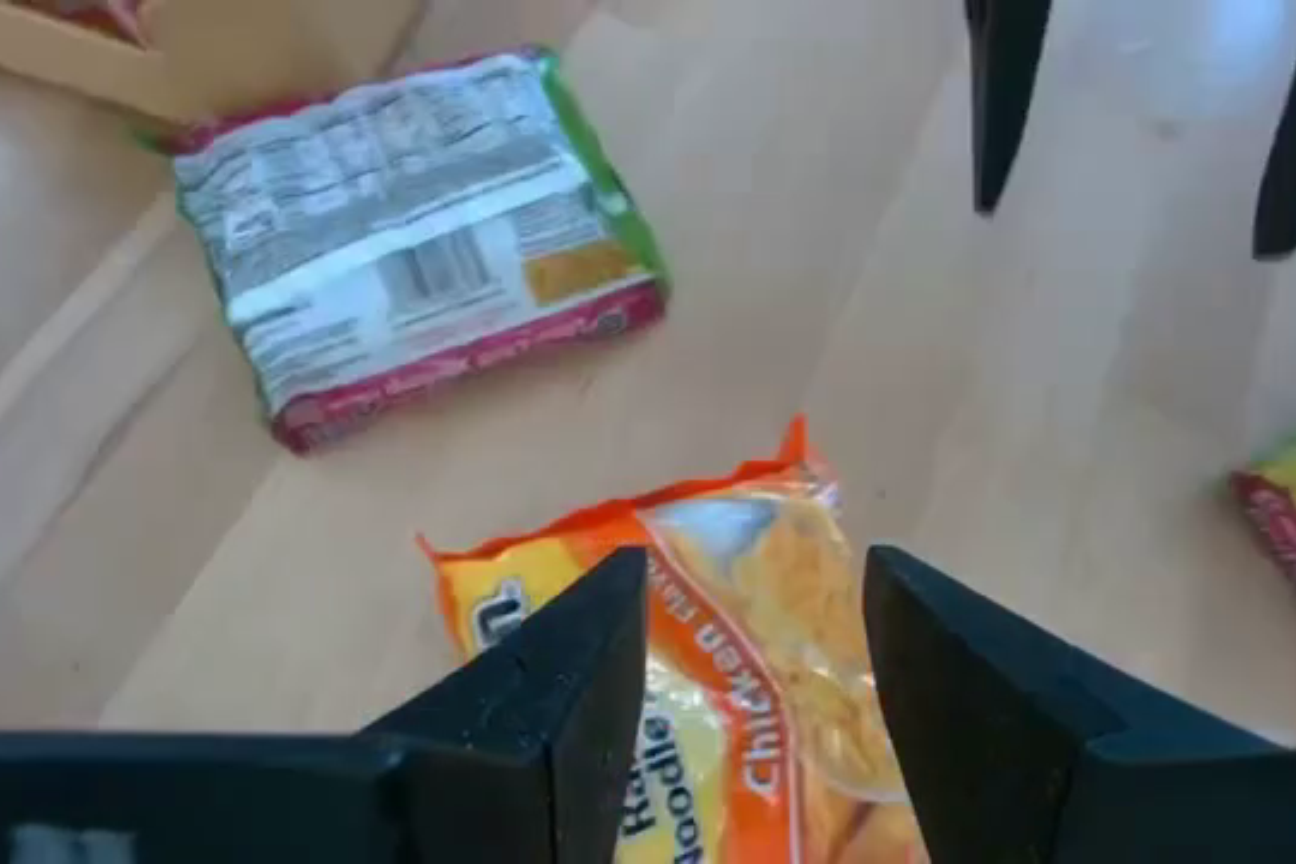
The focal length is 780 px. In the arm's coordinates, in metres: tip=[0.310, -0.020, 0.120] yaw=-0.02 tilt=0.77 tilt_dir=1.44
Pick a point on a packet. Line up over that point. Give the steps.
Packet: at (699, 630)
Where the gripper would land: (682, 667)
Offset right in the picture: about 0.004 m
Offset up in the picture: about 0.010 m
Picture right, in the arm's axes = (cos(yaw), sin(yaw)) = (cos(-0.02), sin(-0.02)) = (1.000, -0.020)
Picture up, in the arm's axes = (-sin(yaw), cos(yaw)) = (0.020, 1.000)
Move = offset right * picture right + offset up * picture up = 0.004 * (1.000, -0.020) + 0.010 * (0.020, 1.000) = (0.004, 0.010) m
Goal = tip + move = (0.310, -0.020) + (0.004, 0.010) = (0.314, -0.010) m
Distance to move = sqrt(0.004^2 + 0.010^2) = 0.011 m
Already lined up (within 0.02 m)? 0.011 < 0.02, so yes
